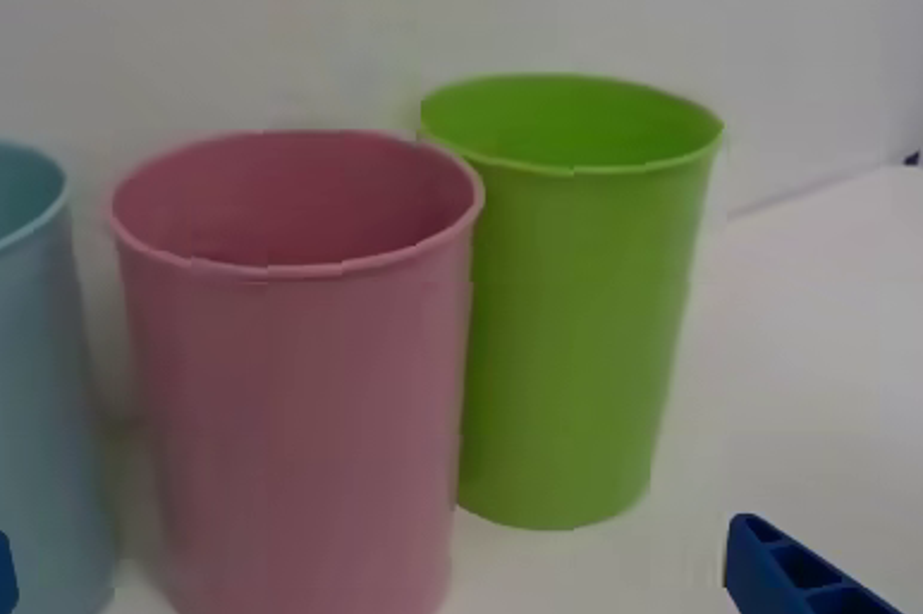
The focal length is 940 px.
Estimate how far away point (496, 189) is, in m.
0.44
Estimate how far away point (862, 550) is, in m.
0.51
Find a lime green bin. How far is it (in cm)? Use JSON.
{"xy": [584, 247], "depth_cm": 44.9}
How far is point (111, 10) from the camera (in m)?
0.52
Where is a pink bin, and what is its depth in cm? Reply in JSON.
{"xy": [300, 354], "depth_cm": 36.1}
